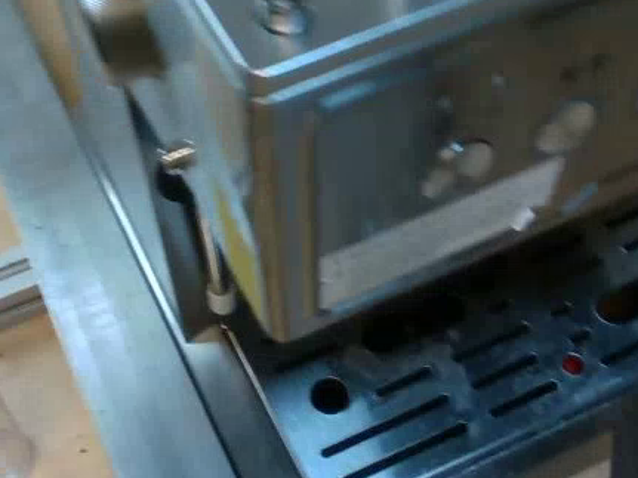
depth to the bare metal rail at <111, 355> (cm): 44
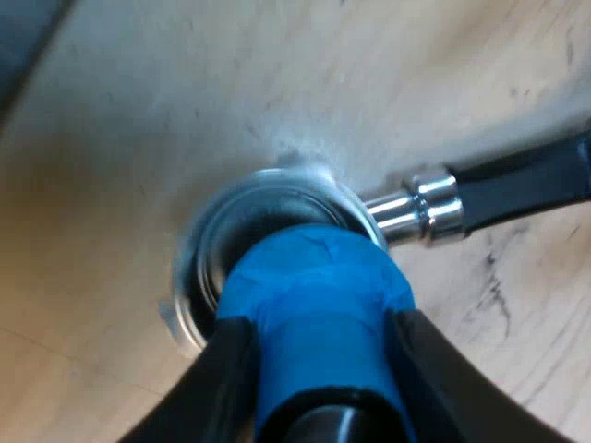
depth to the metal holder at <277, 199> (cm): 15
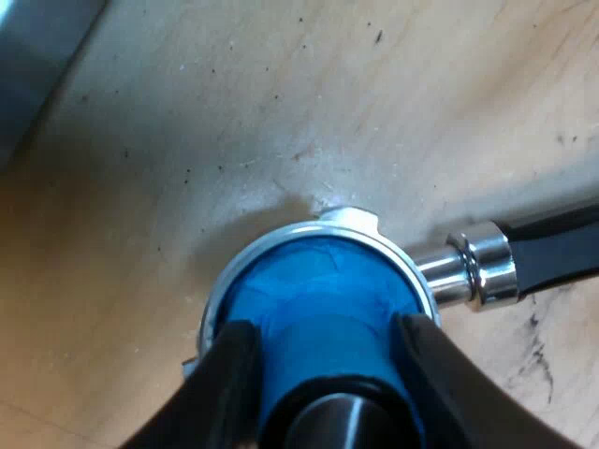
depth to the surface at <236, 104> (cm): 17
